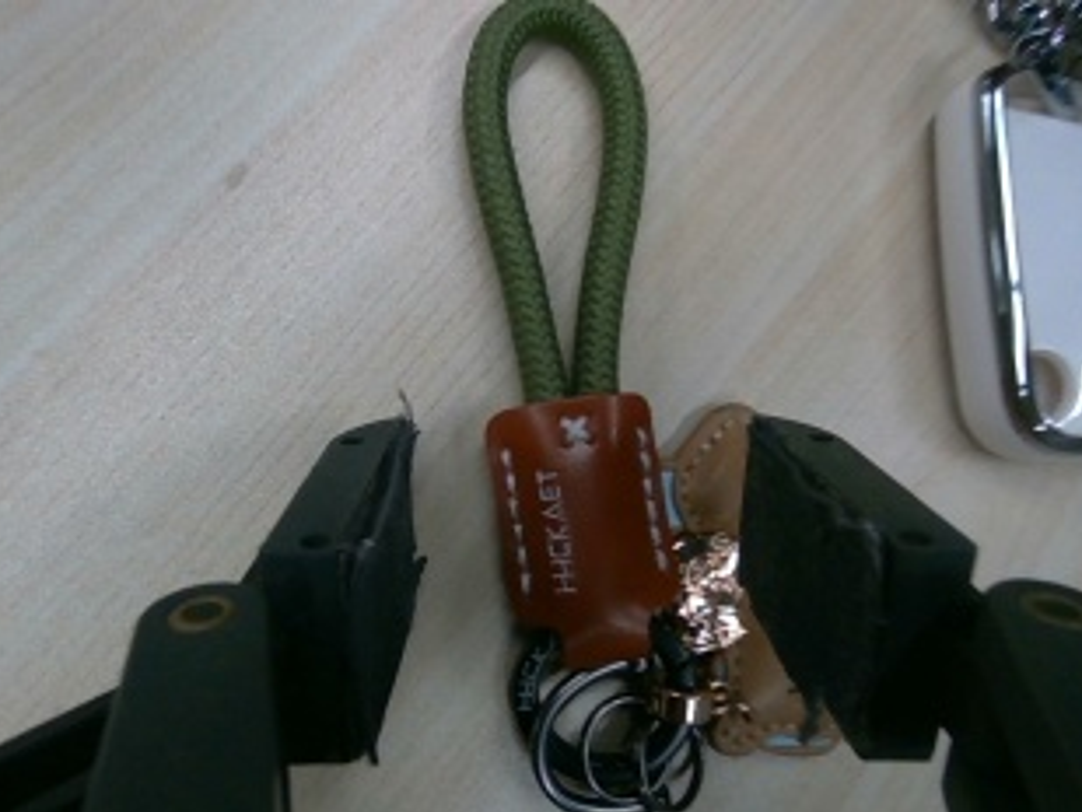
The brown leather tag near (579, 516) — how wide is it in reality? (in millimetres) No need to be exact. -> about 24 millimetres
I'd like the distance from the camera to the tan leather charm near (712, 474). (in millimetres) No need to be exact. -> about 124 millimetres
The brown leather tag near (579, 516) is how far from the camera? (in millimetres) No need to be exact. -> about 112 millimetres
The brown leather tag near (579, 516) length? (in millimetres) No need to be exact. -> about 39 millimetres
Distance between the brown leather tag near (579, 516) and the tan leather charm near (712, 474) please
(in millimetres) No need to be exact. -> about 26 millimetres
